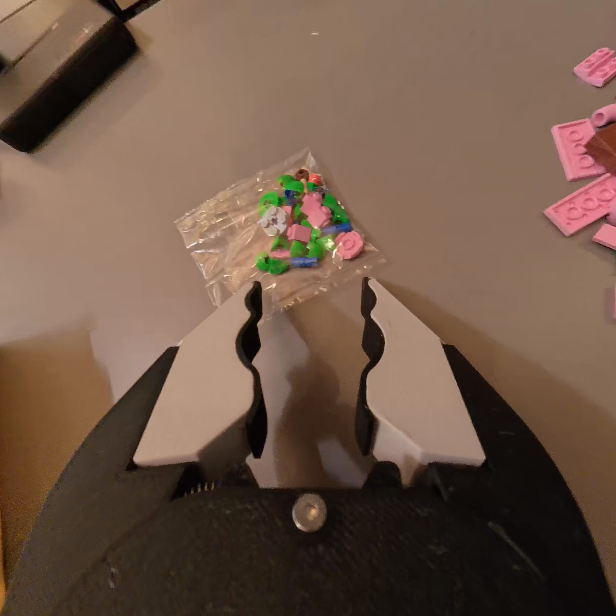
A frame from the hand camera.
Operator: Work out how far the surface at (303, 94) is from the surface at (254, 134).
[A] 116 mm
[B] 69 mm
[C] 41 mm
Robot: C
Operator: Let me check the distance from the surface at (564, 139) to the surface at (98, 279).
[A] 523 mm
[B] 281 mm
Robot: B
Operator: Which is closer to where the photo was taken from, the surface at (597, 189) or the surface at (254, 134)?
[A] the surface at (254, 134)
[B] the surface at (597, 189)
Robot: B
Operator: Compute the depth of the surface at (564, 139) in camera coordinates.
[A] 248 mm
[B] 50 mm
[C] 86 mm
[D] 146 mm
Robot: D
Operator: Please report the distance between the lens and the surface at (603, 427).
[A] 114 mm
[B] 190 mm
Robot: A
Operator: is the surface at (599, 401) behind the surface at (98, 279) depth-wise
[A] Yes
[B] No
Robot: B
